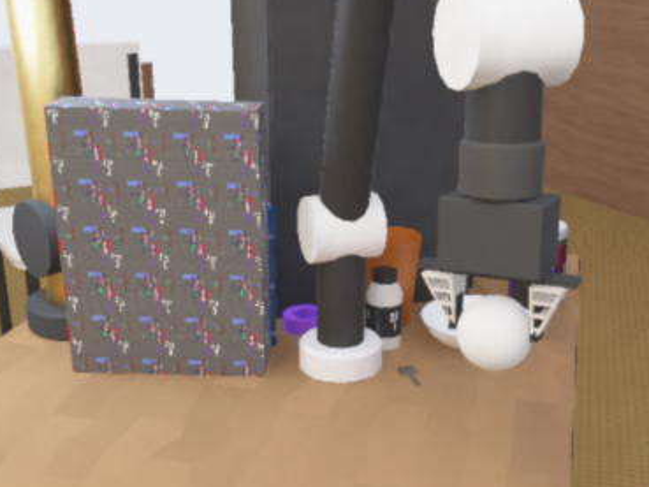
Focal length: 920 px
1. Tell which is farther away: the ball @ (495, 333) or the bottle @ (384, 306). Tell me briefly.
Comparing the ball @ (495, 333) with the bottle @ (384, 306), the object at greater depth is the bottle.
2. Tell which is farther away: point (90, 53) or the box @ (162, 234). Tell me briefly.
Comparing point (90, 53) with the box @ (162, 234), the object at greater depth is point (90, 53).
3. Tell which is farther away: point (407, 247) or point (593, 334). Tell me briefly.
Comparing point (407, 247) with point (593, 334), the object at greater depth is point (593, 334).
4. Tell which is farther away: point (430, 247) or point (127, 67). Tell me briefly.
Comparing point (430, 247) with point (127, 67), the object at greater depth is point (127, 67).
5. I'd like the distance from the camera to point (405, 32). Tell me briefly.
The distance from the camera to point (405, 32) is 111.4 cm.
